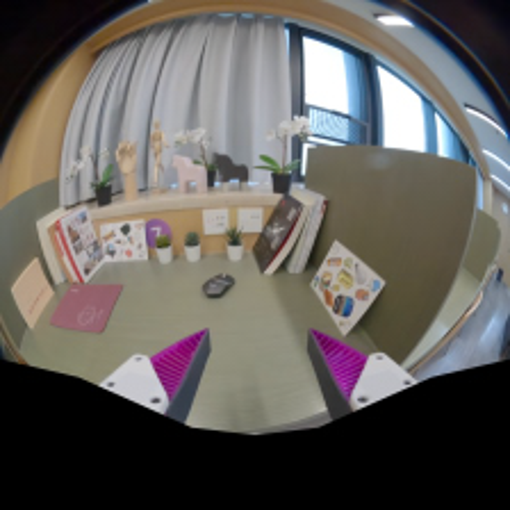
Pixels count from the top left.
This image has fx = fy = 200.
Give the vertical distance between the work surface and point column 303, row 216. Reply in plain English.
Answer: Its height is 18.7 centimetres.
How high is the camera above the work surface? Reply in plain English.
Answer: The camera is at 33.4 centimetres.
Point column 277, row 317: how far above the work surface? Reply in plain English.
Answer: It's 0.0 centimetres up.
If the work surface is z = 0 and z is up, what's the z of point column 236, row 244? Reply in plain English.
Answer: Its height is 5.4 centimetres.
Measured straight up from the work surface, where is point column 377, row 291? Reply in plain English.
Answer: It's 11.6 centimetres up.
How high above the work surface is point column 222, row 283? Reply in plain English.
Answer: It's 2.5 centimetres up.
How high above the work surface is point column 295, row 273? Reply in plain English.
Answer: It's 0.0 centimetres up.
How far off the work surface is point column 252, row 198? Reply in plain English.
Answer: It's 20.0 centimetres up.
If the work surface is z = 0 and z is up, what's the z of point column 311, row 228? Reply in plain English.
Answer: It's 15.0 centimetres up.
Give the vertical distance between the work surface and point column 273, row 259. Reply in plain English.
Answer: Its height is 5.2 centimetres.
